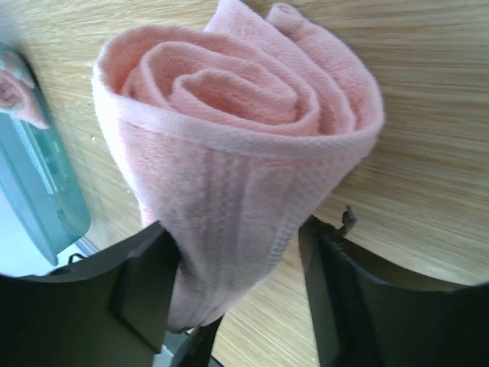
<question>How far laterally do the gripper fingers have to travel to be aligned with the towel at column 286, row 118, in centimeters? Answer in JSON. Positive means right.</question>
<answer>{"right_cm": 1.7}</answer>
